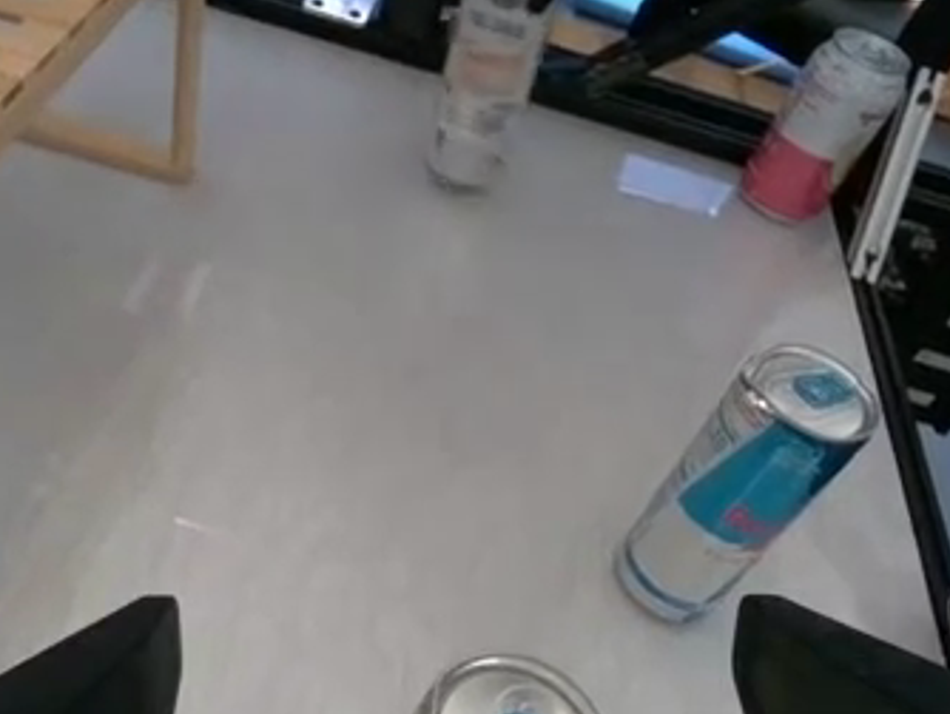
If the arm on the image's left takes whichever of the two is further left, which does it take, the red can at column 851, row 78 or the white can at column 499, row 38?
Options: the red can | the white can
the white can
If the white can at column 499, row 38 were knocked directly away from the red can at column 851, row 78, would it slide toward the right or left edge of the picture?
Options: right | left
left
Compared with the blue-and-silver can at column 794, row 419, does the white can at column 499, row 38 need the focus ring turned more toward minimum focus?
Options: no | yes
no
Sliding a ruler held flat across the picture from its top edge downward, which of the blue-and-silver can at column 794, row 419 or the red can at column 851, row 78 does the ruler reach first?
Options: the red can | the blue-and-silver can
the red can
